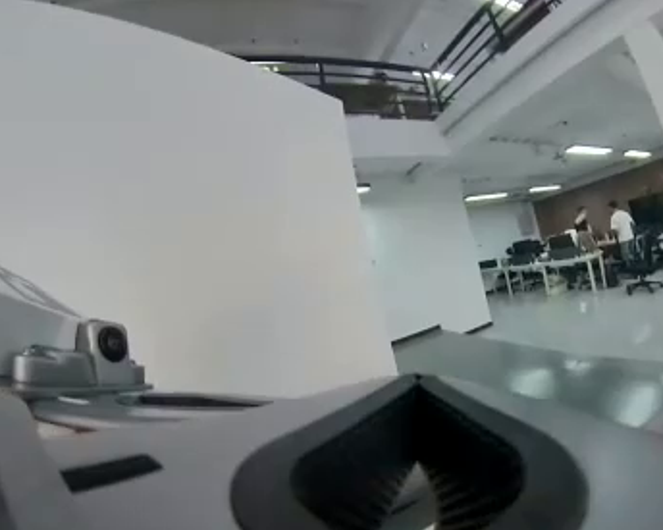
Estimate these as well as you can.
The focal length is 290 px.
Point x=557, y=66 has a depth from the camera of 57.5in.
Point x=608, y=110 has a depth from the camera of 87.6in.
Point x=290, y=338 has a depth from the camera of 44.9in.
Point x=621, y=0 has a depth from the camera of 30.7in.
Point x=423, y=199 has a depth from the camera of 177.3in.
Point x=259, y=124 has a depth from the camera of 48.0in.
